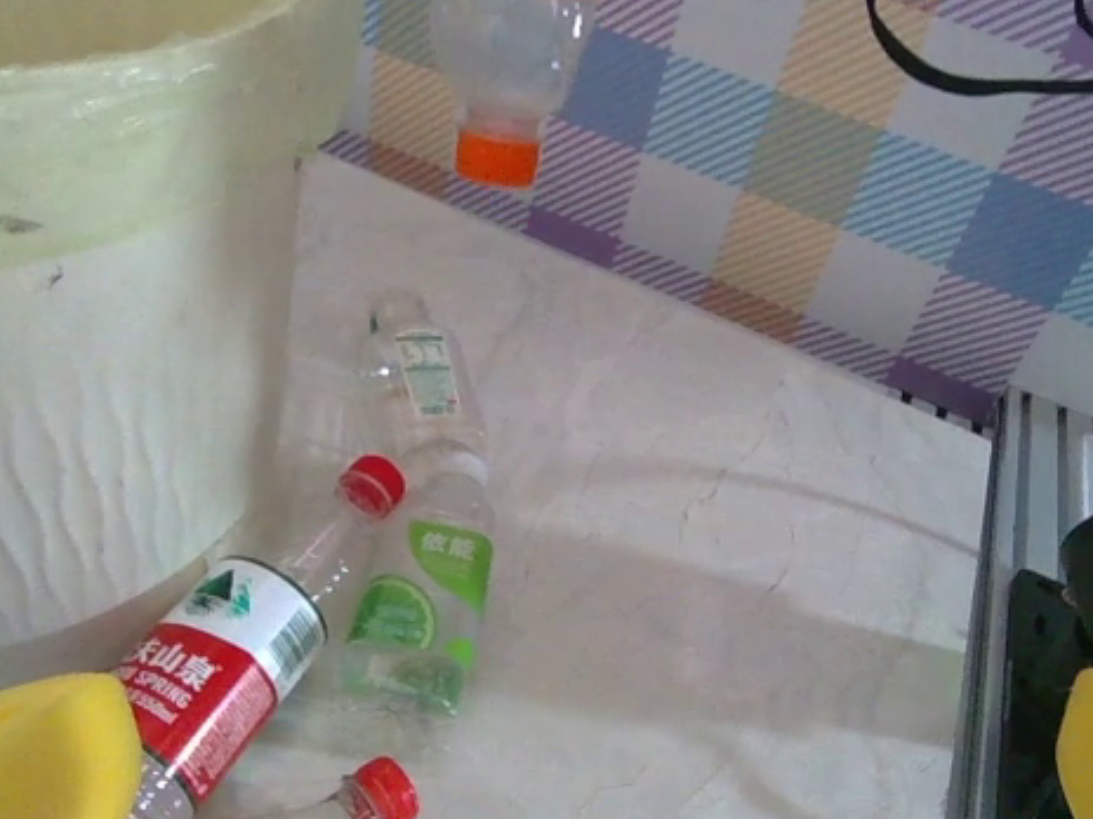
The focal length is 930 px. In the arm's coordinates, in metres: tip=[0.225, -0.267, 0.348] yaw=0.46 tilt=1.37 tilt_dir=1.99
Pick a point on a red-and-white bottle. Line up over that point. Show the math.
Red-and-white bottle: at (217, 664)
Going straight down, the gripper lands: below the image
Gap right in the image ≈ -0.101 m
Gap up in the image ≈ 0.170 m
Image right, in the arm's axes = (cos(yaw), sin(yaw)) = (cos(0.46), sin(0.46)) = (0.896, 0.444)
Image up, in the arm's axes = (-sin(yaw), cos(yaw)) = (-0.444, 0.896)
Move = gap right · image right + gap up · image up = -0.101 · (0.896, 0.444) + 0.170 · (-0.444, 0.896) = (-0.166, 0.107) m
Target = tip + move = (0.225, -0.267) + (-0.166, 0.107) = (0.059, -0.160) m
Length of the move = √((-0.166)² + 0.107²) = 0.197 m
Already lined up (within 0.02 m)? 0.197 ≥ 0.02, so no
